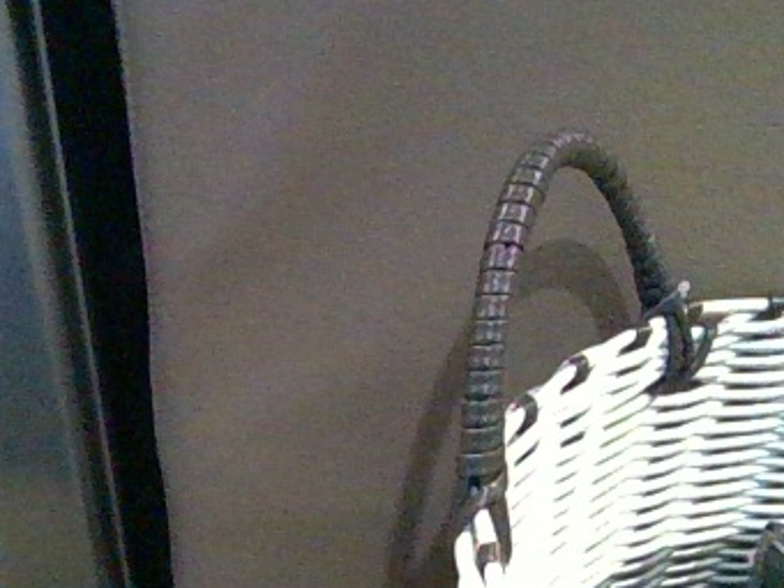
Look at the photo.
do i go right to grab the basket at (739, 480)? yes
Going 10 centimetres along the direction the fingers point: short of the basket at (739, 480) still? yes
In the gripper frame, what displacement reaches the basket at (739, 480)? right 18.9 centimetres, down 17.5 centimetres, forward 23.6 centimetres
